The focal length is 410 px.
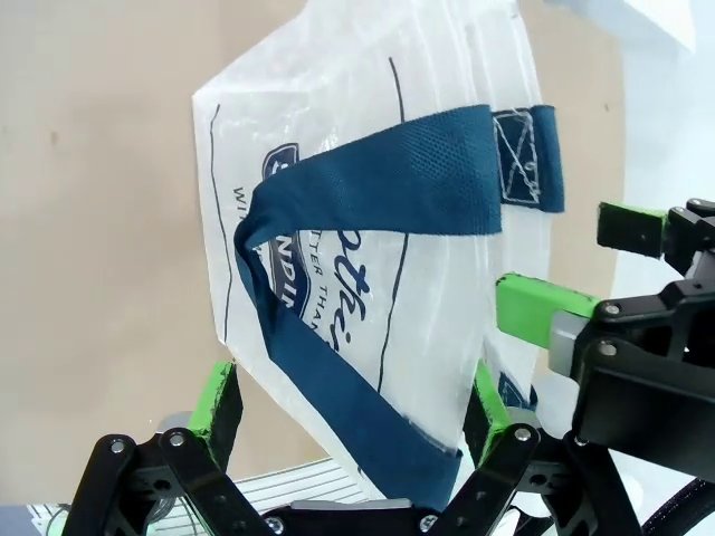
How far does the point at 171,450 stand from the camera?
0.089 metres

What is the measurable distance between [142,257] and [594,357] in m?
0.357

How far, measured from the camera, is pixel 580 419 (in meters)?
0.085

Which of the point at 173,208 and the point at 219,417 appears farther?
the point at 173,208

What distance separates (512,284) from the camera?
0.375ft

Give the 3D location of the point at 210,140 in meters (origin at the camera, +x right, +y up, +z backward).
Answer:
(-0.118, 0.107, -0.299)

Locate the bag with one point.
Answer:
(334,146)

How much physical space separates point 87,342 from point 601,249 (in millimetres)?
747

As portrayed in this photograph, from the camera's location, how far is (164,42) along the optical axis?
28.7 cm

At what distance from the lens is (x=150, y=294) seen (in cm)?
34.5

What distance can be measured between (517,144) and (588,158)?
53.5 centimetres

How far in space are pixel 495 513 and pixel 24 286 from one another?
404 millimetres

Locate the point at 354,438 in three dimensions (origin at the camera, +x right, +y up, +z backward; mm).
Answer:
(-1, -80, -186)

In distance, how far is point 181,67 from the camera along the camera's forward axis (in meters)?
0.300

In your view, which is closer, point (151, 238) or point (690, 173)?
point (151, 238)

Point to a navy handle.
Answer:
[380,184]

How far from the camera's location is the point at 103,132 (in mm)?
288

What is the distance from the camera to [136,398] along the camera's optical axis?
364mm

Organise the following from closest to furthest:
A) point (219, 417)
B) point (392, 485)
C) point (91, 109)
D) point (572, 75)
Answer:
point (219, 417)
point (392, 485)
point (91, 109)
point (572, 75)
